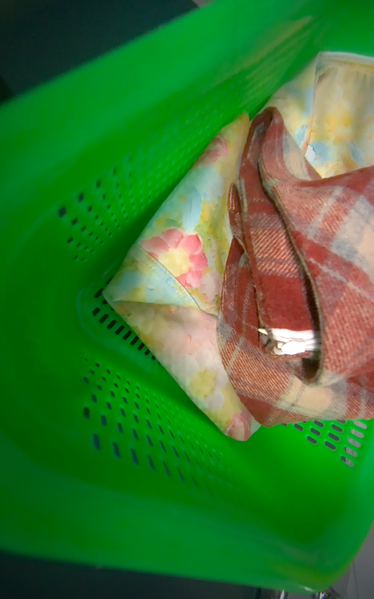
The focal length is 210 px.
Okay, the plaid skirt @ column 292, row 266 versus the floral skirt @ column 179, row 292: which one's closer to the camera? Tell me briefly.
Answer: The plaid skirt is closer.
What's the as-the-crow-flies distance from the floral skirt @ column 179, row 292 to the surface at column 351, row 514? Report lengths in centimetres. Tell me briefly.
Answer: I'd say 16.6 cm.
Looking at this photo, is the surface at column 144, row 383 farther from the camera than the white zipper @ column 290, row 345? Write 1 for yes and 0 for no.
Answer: 1
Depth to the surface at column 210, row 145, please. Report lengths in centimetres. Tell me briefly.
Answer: Depth: 13.9 cm.
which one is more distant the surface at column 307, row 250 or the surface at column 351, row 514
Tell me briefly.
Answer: The surface at column 351, row 514 is further away.
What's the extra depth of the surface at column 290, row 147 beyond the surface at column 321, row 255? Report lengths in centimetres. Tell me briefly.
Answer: 5.2 cm behind.
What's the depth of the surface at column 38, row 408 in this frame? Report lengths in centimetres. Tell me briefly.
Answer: I'd say 6.5 cm.
